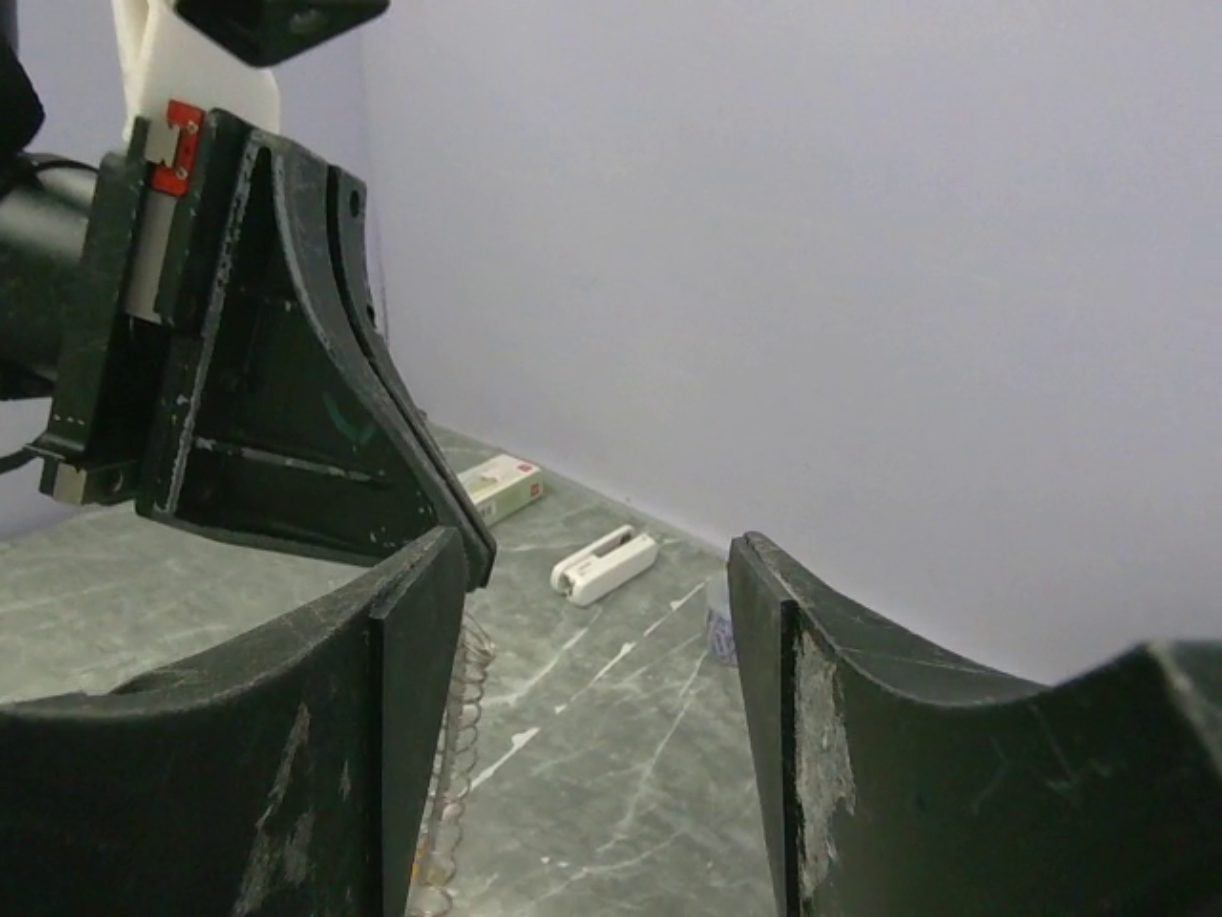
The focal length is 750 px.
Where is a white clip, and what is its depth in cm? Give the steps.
Position in the image: (621, 554)
Endpoints: (559, 591), (652, 538)
Size in pixels = √((652 − 559)² + (591 − 538)²) = 107 px
Physical size ≈ 10.1 cm
Distance from the camera = focal length × physical size / size in pixels = 750 × 10.1 / 107 = 70.8 cm
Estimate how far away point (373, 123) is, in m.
0.85
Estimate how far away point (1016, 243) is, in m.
0.52
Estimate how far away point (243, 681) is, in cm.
7.5
